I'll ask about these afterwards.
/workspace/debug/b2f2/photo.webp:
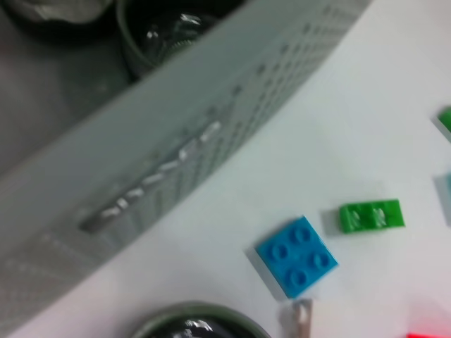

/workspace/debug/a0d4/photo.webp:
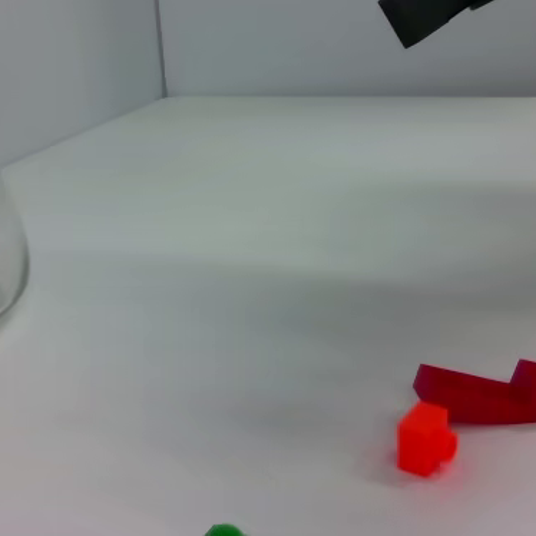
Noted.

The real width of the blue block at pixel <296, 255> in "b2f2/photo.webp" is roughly 0.03 m.
